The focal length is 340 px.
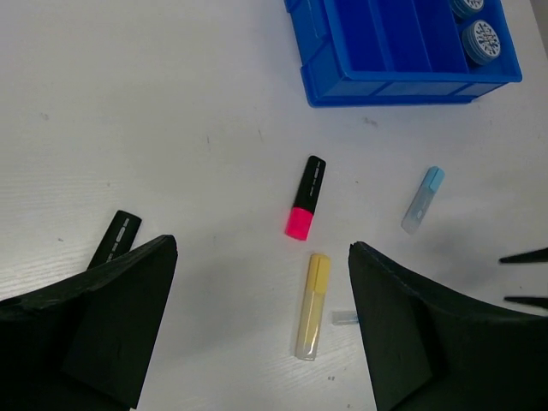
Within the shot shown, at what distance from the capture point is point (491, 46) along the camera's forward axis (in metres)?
0.50

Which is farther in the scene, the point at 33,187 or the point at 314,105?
the point at 314,105

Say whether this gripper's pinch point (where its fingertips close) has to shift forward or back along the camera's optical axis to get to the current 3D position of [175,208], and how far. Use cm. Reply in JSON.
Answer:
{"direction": "forward", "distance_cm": 19.4}

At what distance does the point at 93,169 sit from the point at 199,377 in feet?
0.74

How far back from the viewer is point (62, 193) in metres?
0.30

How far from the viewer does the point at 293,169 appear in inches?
16.13

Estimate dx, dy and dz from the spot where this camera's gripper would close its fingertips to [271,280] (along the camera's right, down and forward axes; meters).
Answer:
(0.004, 0.063, 0.225)

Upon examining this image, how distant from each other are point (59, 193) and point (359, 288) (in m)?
0.29

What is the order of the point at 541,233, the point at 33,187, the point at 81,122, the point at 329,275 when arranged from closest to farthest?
1. the point at 33,187
2. the point at 81,122
3. the point at 329,275
4. the point at 541,233

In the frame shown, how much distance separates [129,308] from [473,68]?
60.4cm

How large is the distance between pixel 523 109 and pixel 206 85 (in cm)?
63.2

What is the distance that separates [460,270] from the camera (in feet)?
1.65

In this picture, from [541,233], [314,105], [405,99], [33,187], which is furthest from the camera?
[541,233]

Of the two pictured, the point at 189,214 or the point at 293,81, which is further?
the point at 293,81

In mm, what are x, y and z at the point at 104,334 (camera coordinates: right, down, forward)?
(-46, 34, 90)

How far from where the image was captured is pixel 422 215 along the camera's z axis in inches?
18.62

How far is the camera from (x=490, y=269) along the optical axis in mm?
533

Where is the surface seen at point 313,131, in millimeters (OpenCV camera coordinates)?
(51, -99, 432)

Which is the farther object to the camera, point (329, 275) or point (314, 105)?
point (314, 105)

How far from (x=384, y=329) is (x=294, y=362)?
0.30 m

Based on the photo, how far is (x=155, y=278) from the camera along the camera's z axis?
0.13 m

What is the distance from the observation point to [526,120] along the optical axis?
65.2cm

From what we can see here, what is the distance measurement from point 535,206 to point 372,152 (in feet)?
1.26

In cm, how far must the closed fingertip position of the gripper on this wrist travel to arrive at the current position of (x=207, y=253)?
21.2

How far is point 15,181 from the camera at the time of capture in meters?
0.29

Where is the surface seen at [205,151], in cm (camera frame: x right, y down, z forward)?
(-7.5, -6.2, 36.7)

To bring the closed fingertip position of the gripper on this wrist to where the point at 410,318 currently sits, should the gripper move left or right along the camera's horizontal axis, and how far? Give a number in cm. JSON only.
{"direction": "right", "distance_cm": 4.0}
